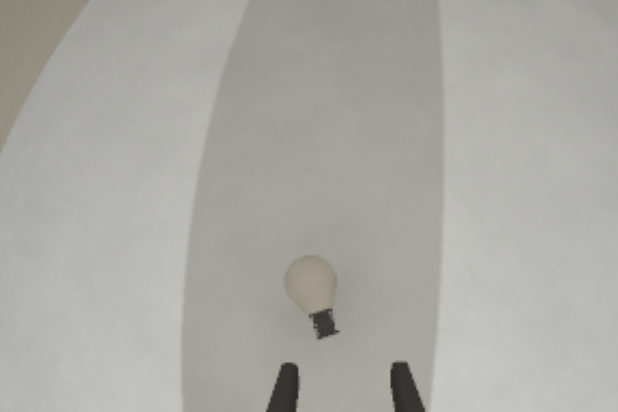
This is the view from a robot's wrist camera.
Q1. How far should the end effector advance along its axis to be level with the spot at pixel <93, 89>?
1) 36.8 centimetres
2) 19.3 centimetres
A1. 2

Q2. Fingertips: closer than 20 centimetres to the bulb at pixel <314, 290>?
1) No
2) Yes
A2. 2

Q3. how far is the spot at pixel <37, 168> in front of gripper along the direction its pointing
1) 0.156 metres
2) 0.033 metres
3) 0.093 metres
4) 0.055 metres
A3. 1

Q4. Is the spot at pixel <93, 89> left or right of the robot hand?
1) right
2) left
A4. 2

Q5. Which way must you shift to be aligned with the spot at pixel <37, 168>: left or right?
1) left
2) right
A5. 1

